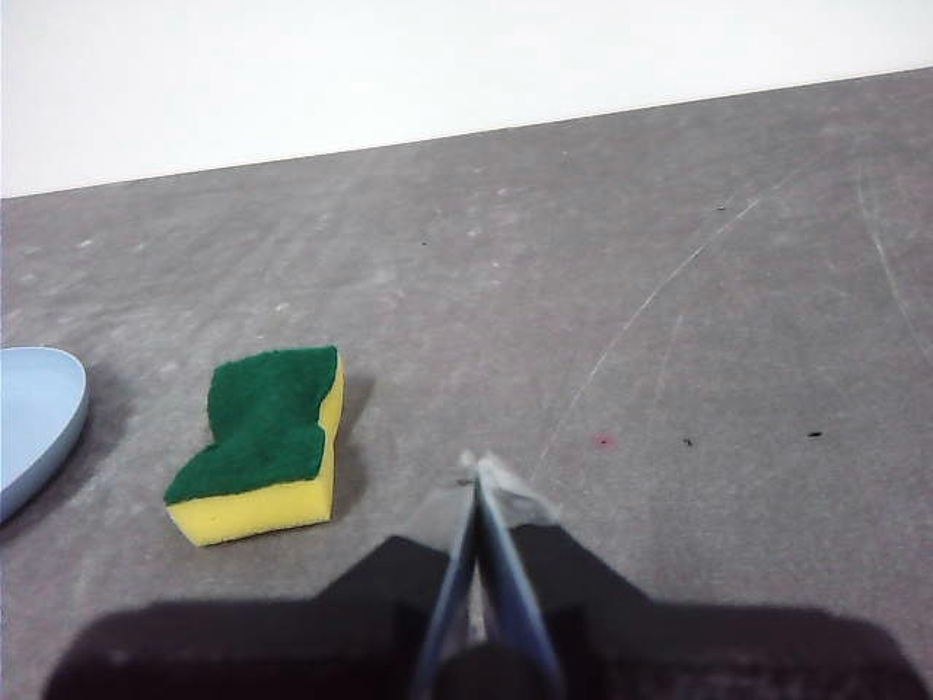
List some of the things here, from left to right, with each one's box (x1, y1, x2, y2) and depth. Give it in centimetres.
- light blue plate: [0, 347, 87, 524]; 41.3 cm
- green and yellow sponge: [165, 346, 344, 545]; 31.0 cm

